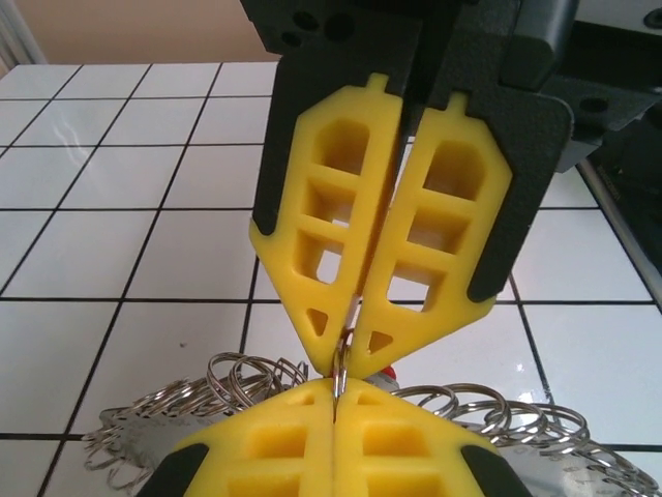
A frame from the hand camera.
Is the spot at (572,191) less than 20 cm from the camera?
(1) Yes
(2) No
2
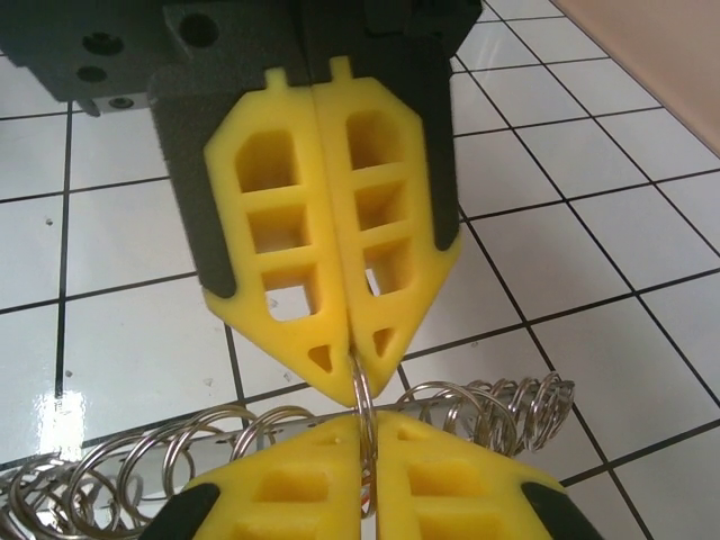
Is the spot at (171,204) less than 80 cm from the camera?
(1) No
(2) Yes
2
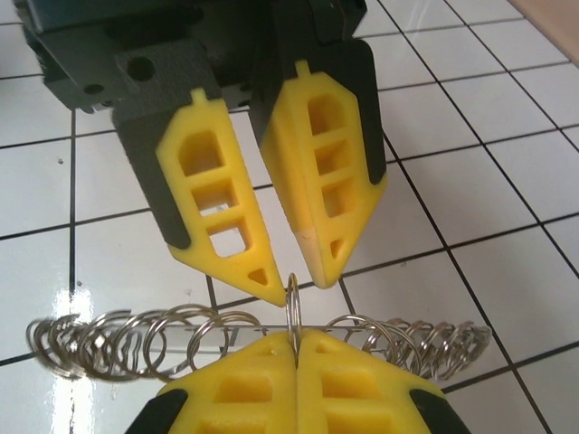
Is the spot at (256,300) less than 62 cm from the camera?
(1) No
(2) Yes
2
